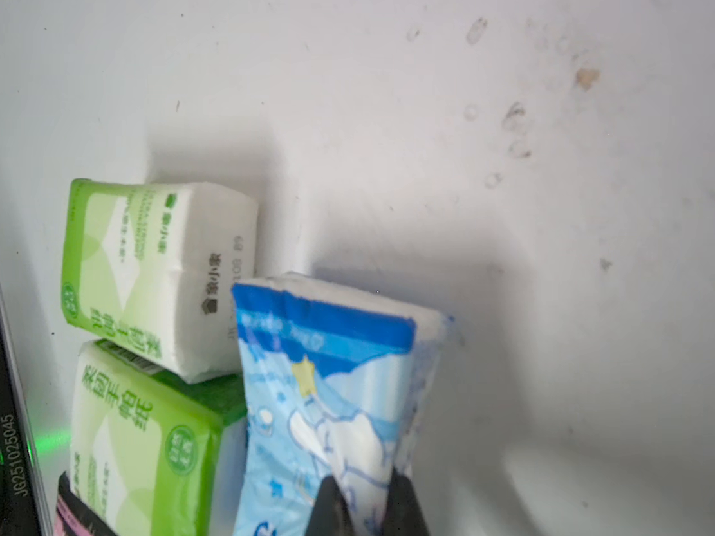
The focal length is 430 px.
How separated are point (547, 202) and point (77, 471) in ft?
0.55

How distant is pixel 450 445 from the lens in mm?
104

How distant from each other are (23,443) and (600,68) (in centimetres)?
31.2

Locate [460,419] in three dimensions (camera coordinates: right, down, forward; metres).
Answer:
(0.024, 0.033, 0.102)

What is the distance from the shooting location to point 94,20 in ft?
0.64

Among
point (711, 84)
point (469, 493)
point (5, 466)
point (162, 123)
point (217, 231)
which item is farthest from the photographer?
point (5, 466)

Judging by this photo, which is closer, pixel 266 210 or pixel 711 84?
pixel 711 84

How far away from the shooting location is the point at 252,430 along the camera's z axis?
0.10 metres

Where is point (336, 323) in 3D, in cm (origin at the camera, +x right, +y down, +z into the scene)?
(-0.4, 1.0, 8.4)

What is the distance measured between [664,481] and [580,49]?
7.8 centimetres

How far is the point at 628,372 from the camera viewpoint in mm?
84

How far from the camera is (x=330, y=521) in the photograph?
8.0cm

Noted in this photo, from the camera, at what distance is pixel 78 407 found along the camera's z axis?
0.15 metres

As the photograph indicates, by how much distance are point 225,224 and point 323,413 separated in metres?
0.06

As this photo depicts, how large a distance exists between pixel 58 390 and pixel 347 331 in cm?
20.9

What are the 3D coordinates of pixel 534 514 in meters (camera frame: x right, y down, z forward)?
(0.037, 0.049, 0.094)

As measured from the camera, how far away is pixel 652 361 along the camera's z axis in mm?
81

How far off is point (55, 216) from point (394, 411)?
8.68 inches

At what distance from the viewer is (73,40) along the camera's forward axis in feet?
0.68

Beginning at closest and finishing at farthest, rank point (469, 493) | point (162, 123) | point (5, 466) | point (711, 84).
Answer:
point (711, 84) → point (469, 493) → point (162, 123) → point (5, 466)

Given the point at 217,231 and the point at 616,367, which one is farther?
the point at 217,231

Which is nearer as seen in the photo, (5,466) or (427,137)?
(427,137)

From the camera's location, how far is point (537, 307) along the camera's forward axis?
9.2cm
